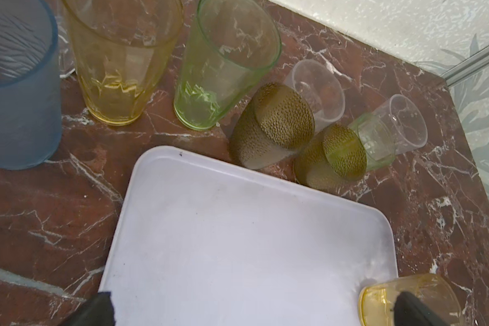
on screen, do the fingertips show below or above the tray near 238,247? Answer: below
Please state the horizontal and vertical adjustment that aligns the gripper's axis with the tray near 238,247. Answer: left 0.019 meters, down 0.149 meters
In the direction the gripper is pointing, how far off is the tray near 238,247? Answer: 0.176 meters
